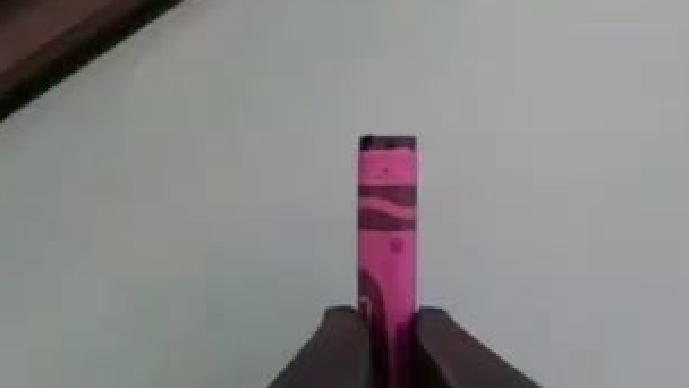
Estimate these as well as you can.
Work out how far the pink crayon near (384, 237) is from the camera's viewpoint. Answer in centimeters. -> 9.8 cm.
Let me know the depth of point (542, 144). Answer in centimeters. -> 17.2 cm.
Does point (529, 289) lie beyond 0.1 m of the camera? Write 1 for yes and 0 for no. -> 1
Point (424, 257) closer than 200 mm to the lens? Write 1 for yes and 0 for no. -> 1
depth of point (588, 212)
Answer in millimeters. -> 171 mm.
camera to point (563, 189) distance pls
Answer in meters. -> 0.171 m.
